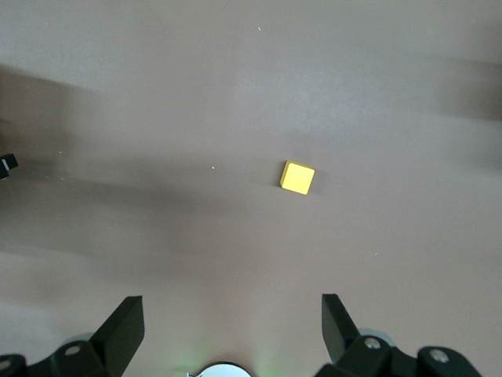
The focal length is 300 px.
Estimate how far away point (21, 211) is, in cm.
64.7
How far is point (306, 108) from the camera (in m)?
0.59
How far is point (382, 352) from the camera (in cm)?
9.9
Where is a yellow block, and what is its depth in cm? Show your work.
Pixel: (296, 176)
Edge pixels: (283, 173), (311, 182)
Apparent size = sqrt((311 - 283)^2 + (182 - 173)^2) = 29 px
Physical size ≈ 5.4 cm
Depth = focal length * physical size / apparent size = 300 * 5.4 / 29 = 55.9 cm
